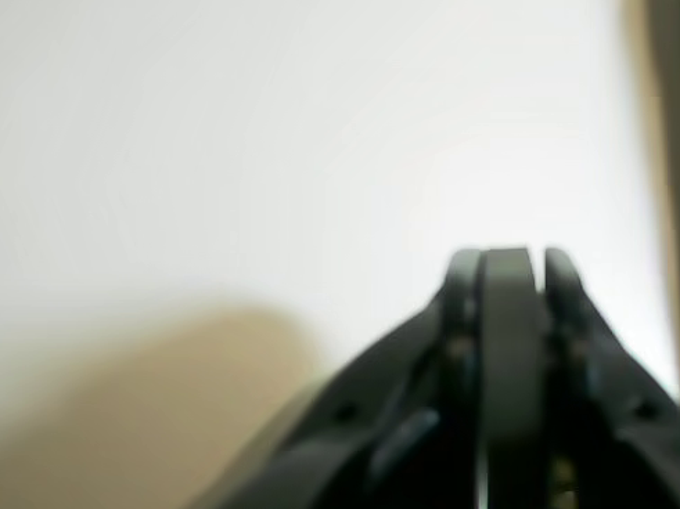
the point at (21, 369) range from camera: 14.2cm
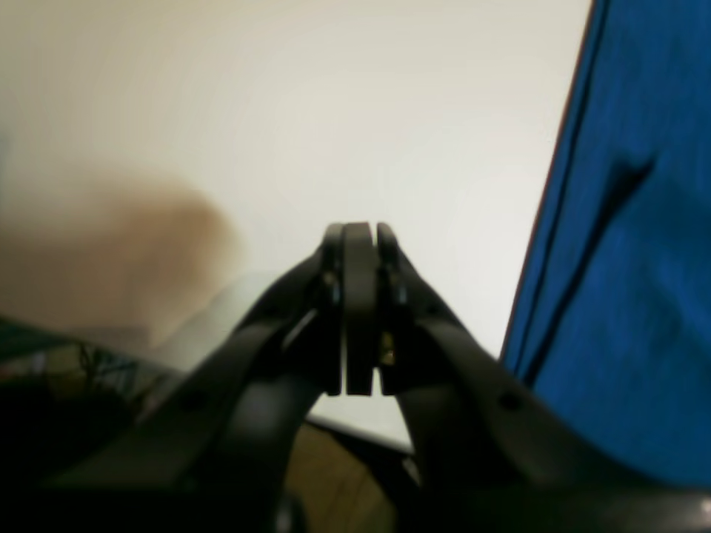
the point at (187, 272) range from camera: 18.1cm
